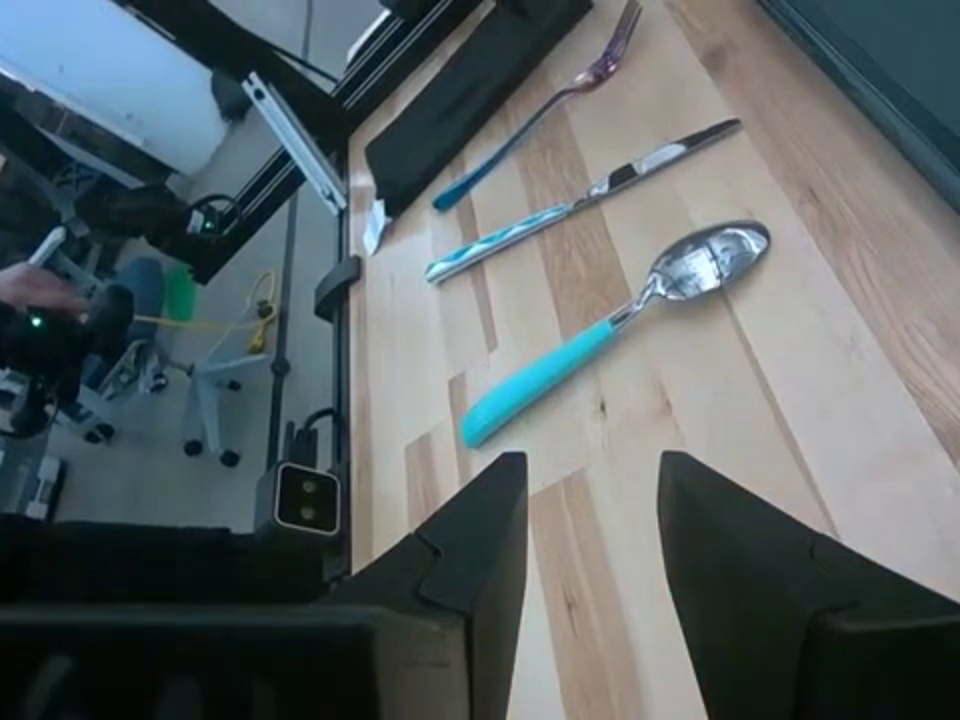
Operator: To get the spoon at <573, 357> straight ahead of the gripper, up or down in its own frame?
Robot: down
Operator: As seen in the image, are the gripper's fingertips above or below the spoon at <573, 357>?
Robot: below
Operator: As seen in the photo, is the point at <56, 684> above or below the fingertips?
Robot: below
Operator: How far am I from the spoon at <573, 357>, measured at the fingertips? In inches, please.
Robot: 8.8 inches
